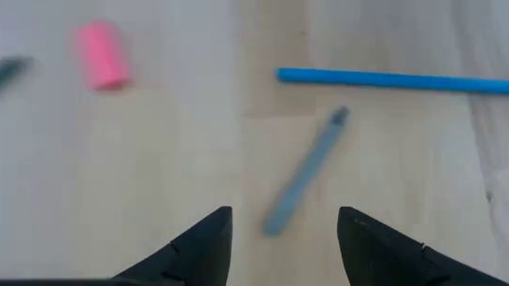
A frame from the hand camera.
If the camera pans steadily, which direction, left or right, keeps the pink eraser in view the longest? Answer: Left.
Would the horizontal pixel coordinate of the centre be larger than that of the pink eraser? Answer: Yes.
